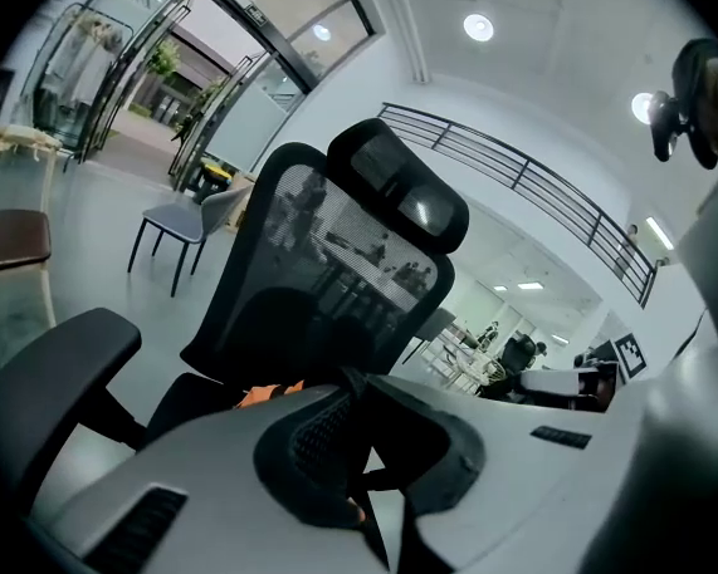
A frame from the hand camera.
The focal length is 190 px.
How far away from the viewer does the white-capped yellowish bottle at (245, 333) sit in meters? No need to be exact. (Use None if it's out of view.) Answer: None
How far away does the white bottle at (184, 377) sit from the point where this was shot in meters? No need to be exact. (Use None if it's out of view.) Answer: None
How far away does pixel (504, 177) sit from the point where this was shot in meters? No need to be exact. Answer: 2.3 m
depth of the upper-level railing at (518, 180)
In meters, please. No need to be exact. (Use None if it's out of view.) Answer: 2.2 m
